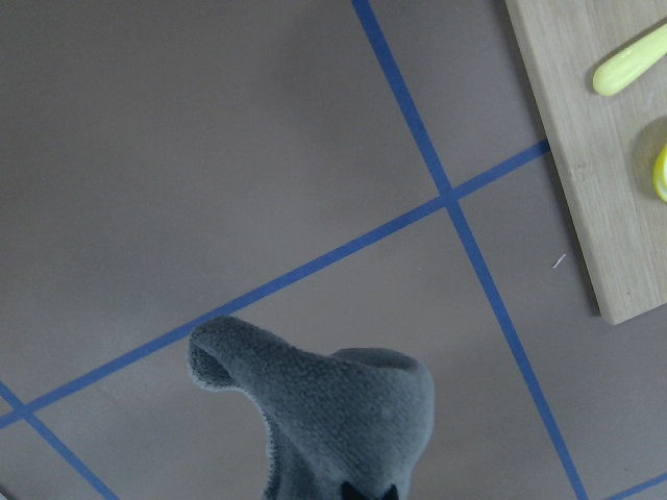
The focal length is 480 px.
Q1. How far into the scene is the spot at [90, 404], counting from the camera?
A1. 41.0 centimetres

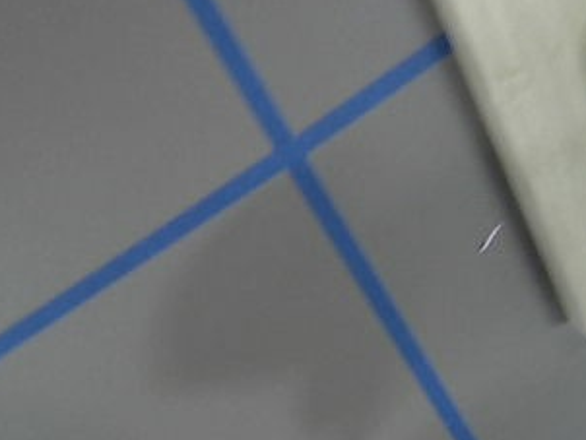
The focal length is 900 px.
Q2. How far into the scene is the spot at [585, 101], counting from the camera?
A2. 41.2 centimetres

